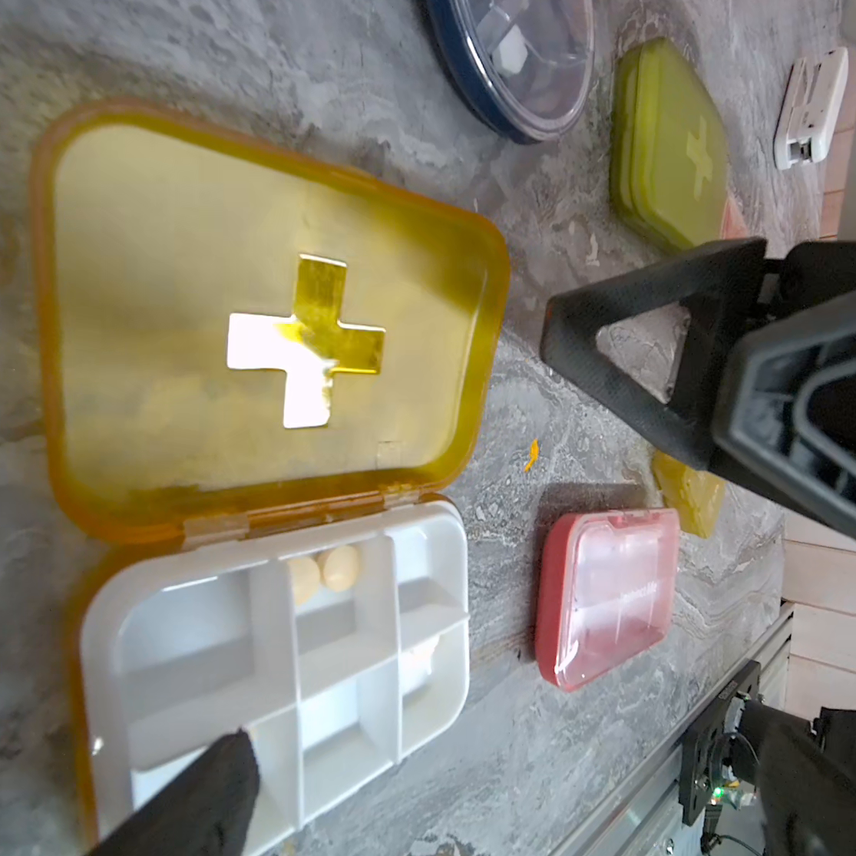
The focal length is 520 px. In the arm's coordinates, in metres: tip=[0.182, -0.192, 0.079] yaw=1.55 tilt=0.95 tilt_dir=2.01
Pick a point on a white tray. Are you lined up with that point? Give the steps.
White tray: at (276, 649)
Going straight down, the gripper lands at: (342, 663)
Offset right in the image ≈ -0.014 m
Offset up in the image ≈ 0.008 m
Image right, in the arm's axes = (cos(yaw), sin(yaw)) = (cos(1.55), sin(1.55)) = (0.021, 1.000)
Image up, in the arm's axes = (-sin(yaw), cos(yaw)) = (-1.000, 0.021)
Move = offset right · image right + offset up · image up = -0.014 · (0.021, 1.000) + 0.008 · (-1.000, 0.021) = (-0.008, -0.014) m
Target = tip + move = (0.182, -0.192) + (-0.008, -0.014) = (0.174, -0.206) m
Length of the move = √((-0.008)² + (-0.014)²) = 0.016 m
Lined up (within 0.02 m)? 0.016 < 0.02, so yes
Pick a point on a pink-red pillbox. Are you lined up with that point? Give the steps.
Pink-red pillbox: at (607, 593)
Going straight down, the gripper lands at: (342, 663)
Offset right in the image ≈ 0.119 m
Offset up in the image ≈ -0.016 m (as if seen from straight overhead; perspective puts the point's pixel above the landing spot)
Image right, in the arm's axes = (cos(yaw), sin(yaw)) = (cos(1.55), sin(1.55)) = (0.021, 1.000)
Image up, in the arm's axes = (-sin(yaw), cos(yaw)) = (-1.000, 0.021)
Move = offset right · image right + offset up · image up = 0.119 · (0.021, 1.000) + (-0.016) · (-1.000, 0.021) = (0.018, 0.119) m
Target = tip + move = (0.182, -0.192) + (0.018, 0.119) = (0.200, -0.073) m
Length of the move = √(0.018² + 0.119²) = 0.120 m
Lined up (within 0.02 m)? 0.120 ≥ 0.02, so no
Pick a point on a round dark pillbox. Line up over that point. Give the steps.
Round dark pillbox: at (516, 51)
Going straight down, the gripper lands at: (342, 663)
Offset right in the image ≈ 0.062 m
Offset up in the image ≈ 0.157 m
Image right, in the arm's axes = (cos(yaw), sin(yaw)) = (cos(1.55), sin(1.55)) = (0.021, 1.000)
Image up, in the arm's axes = (-sin(yaw), cos(yaw)) = (-1.000, 0.021)
Move = offset right · image right + offset up · image up = 0.062 · (0.021, 1.000) + 0.157 · (-1.000, 0.021) = (-0.156, 0.065) m
Target = tip + move = (0.182, -0.192) + (-0.156, 0.065) = (0.026, -0.127) m
Length of the move = √((-0.156)² + 0.065²) = 0.169 m
Lined up already (within 0.02 m)? 0.169 ≥ 0.02, so no
